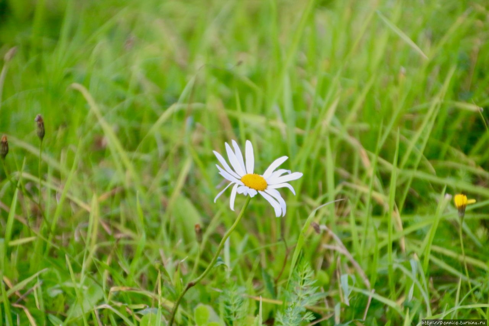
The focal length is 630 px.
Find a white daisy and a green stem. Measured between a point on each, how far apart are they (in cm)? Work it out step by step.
White daisy: at (254, 179), depth: about 28.3 cm
Green stem: at (463, 255), depth: about 30.7 cm
Gap in the image plane: about 11.0 cm
Depth gap = 30.7 - 28.3 = 2.4 cm
Straight-line distance = sqrt(gap in the image plane^2 + depth gap^2) = sqrt(11.0^2 + 2.4^2) = 11.3 cm
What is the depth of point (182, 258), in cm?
37.0
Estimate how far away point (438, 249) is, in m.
0.35
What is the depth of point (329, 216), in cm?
37.8
